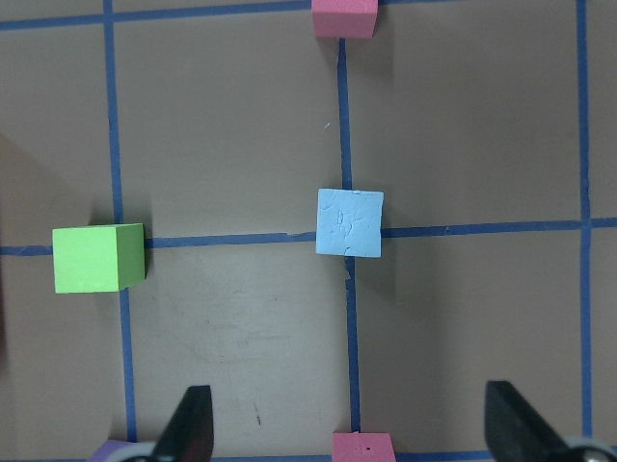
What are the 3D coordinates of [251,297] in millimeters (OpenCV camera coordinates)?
(-63, 69, 471)

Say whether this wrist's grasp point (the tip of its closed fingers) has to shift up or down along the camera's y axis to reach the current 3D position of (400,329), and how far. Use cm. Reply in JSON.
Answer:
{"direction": "down", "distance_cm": 4.4}

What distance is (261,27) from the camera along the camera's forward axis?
1.498 ft

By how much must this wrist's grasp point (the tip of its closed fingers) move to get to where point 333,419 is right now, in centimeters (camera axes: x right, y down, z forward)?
(1.1, 14.0, 31.3)

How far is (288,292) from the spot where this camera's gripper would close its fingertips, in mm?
311

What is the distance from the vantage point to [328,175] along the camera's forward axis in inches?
18.17

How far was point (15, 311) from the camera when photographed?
0.481m

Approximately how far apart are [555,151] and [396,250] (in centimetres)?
18.8

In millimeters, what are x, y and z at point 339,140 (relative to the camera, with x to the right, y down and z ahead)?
(30, -96, 459)

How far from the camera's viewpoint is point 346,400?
47.2 centimetres

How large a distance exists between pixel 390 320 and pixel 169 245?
24.6cm

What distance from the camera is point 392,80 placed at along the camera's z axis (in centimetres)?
45.4

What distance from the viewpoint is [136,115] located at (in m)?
0.466

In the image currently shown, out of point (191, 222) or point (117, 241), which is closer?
point (117, 241)

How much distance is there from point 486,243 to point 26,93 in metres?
0.505

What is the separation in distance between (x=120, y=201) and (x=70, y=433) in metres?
0.260

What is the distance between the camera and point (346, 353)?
0.470m

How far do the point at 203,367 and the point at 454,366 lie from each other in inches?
10.38

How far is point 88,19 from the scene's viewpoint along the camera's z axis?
46.3 cm

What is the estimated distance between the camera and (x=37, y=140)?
47.1 centimetres

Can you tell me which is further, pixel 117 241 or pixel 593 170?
pixel 593 170

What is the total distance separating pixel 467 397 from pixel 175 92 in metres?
0.439

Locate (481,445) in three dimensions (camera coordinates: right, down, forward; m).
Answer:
(0.179, 0.223, 0.469)

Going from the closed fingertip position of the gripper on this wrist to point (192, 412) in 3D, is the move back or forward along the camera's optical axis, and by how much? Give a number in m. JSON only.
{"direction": "back", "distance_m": 0.034}

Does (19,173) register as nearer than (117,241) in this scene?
No
